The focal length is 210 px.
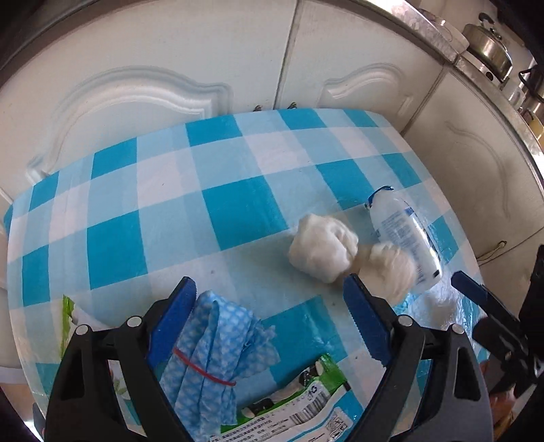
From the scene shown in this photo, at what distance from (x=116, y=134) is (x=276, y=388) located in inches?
11.03

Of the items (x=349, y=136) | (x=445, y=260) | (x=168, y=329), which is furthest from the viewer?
(x=349, y=136)

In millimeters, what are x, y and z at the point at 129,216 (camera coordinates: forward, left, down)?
(145, 116, -5)

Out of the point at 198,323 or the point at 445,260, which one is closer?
the point at 198,323

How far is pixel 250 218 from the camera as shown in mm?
163

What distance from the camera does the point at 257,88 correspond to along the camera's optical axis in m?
0.21

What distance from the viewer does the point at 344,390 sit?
10.6 cm

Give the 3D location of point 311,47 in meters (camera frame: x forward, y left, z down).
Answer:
(0.177, -0.051, -0.206)

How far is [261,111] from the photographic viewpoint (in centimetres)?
23.3

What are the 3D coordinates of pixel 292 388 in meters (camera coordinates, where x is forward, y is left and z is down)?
(0.100, -0.015, 0.106)

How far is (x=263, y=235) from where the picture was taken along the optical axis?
15.9 cm

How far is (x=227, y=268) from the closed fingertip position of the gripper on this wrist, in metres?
0.03

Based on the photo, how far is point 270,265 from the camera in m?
0.15

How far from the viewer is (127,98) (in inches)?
5.68

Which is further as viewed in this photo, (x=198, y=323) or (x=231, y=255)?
(x=231, y=255)

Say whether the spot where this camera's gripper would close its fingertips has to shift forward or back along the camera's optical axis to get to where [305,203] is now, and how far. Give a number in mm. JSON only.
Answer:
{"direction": "forward", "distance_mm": 49}

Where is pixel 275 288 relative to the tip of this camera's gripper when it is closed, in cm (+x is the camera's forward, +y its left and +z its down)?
(1.1, -0.5, 1.2)

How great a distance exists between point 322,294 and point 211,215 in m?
0.10

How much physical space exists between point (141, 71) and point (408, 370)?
0.26 metres

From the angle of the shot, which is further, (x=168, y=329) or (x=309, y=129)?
(x=309, y=129)

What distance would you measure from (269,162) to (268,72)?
0.12 m

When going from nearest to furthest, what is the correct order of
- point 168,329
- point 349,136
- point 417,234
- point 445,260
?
point 168,329, point 417,234, point 445,260, point 349,136

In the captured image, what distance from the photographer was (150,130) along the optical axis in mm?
191

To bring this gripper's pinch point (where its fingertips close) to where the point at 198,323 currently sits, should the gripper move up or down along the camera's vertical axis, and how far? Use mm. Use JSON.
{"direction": "down", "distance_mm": 21}

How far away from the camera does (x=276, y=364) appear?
0.12 m

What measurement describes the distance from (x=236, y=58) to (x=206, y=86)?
0.146 ft

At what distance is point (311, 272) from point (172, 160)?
0.517ft
